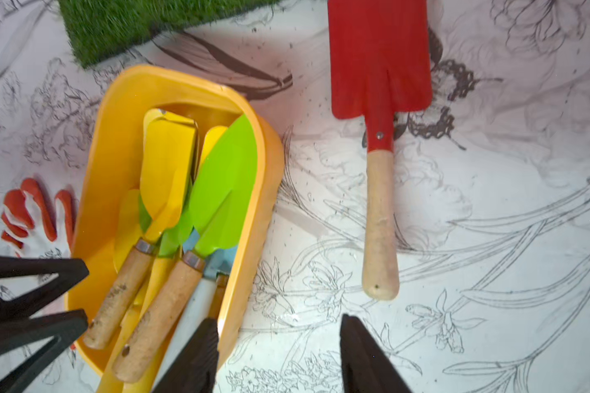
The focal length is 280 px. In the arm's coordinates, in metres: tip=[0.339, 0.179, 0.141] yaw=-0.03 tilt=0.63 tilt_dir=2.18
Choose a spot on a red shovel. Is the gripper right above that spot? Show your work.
Red shovel: pixel (378, 49)
Spot straight below the gripper: (349, 251)
Error right in the image ≈ 0.023 m
Error up in the image ≈ 0.138 m
Image right, in the arm's axes = (cos(yaw), sin(yaw)) = (cos(-0.03), sin(-0.03)) = (1.000, -0.030)
Image up, in the arm's axes = (-sin(yaw), cos(yaw)) = (0.030, 1.000)
Move = error right × image right + error up × image up = 0.023 × (1.000, -0.030) + 0.138 × (0.030, 1.000) = (0.027, 0.137) m
New position = tip + move = (0.339, 0.179) + (0.027, 0.137) = (0.366, 0.316) m
Distance to move = √(0.027² + 0.137²) = 0.140 m
Lined up (within 0.02 m)? 0.140 ≥ 0.02, so no
